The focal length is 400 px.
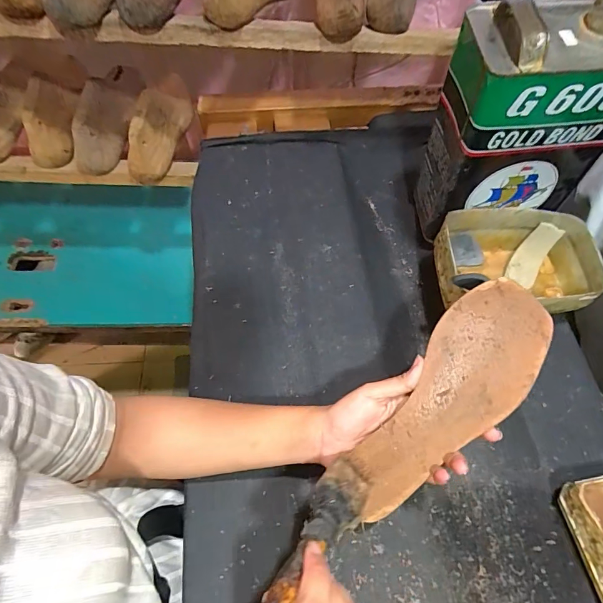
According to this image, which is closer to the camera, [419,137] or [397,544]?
[397,544]

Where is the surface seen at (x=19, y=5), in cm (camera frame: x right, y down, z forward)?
(-29.3, -30.8, 44.9)

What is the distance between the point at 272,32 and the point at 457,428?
46.5 cm

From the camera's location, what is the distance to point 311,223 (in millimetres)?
556

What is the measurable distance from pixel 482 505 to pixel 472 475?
0.099ft

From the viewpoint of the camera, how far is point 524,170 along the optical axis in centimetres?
43.0

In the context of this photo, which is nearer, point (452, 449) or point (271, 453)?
point (452, 449)

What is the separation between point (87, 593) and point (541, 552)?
397mm

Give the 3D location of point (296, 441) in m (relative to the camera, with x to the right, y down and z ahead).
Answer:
(-0.004, 0.123, 0.342)

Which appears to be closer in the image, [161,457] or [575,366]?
[161,457]

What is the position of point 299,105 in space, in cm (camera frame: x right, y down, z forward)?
(-0.2, -31.7, 66.6)

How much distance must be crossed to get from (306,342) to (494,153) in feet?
0.932

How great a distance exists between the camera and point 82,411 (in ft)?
1.069

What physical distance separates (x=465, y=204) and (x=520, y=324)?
0.623 feet

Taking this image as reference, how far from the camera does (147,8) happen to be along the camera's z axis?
1.464 ft

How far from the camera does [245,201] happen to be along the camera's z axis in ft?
1.892

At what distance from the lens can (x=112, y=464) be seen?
0.364 m

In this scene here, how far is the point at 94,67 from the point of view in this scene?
746mm

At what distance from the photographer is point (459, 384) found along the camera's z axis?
12.50 inches

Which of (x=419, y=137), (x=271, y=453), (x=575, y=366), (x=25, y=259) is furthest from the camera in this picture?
(x=25, y=259)

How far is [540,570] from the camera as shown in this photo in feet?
1.191

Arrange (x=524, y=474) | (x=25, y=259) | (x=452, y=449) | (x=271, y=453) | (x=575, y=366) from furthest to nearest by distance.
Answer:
(x=25, y=259) > (x=575, y=366) > (x=524, y=474) > (x=271, y=453) > (x=452, y=449)

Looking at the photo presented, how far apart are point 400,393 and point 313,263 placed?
9.67 inches
